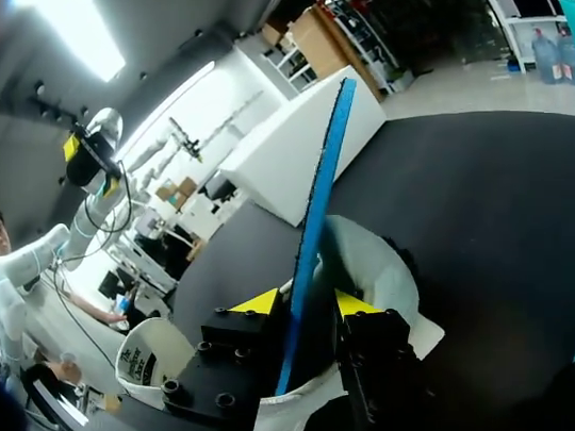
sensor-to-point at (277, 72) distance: 447 cm.
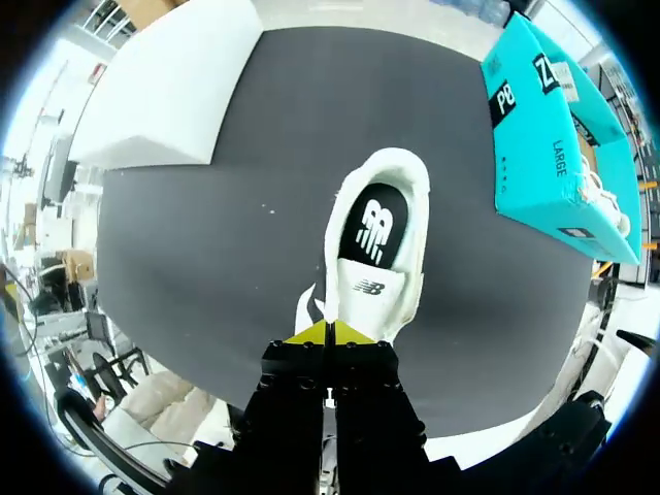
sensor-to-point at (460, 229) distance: 24 cm.
